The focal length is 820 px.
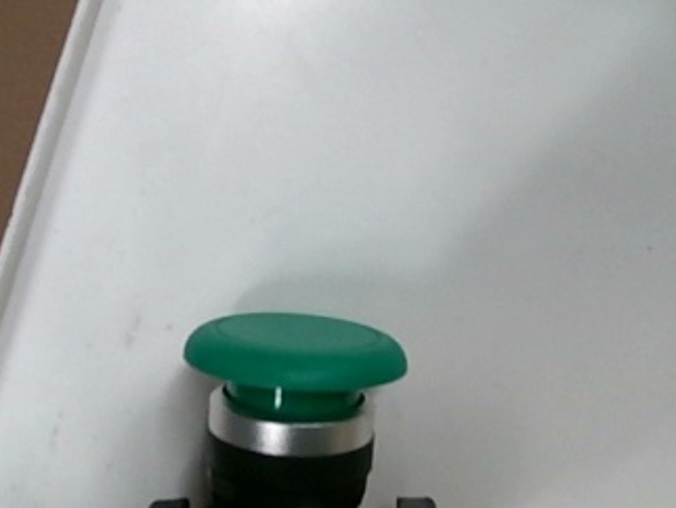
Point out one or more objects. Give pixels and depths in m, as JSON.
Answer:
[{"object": "green button", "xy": [292, 389], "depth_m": 0.133}]

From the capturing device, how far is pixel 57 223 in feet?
0.582

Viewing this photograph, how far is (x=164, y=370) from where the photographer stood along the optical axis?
178 mm

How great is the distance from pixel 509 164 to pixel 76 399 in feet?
0.354

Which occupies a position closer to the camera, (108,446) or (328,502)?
(328,502)

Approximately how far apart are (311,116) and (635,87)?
72 millimetres

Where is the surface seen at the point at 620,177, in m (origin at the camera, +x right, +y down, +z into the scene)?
(0.063, -0.017, 0.180)

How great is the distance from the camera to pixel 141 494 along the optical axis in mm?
178

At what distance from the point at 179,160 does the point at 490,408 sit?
0.288 ft

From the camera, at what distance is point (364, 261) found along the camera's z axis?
0.178m

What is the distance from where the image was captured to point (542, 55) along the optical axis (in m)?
0.178

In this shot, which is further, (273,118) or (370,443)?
(273,118)

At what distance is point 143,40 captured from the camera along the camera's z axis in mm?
177

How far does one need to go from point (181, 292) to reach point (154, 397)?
24mm

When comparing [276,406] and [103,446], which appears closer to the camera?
[276,406]

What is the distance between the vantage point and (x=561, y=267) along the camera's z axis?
0.592 feet

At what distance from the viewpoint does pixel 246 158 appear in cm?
17.7

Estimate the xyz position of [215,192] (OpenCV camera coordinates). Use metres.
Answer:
(-0.027, -0.014, 0.177)
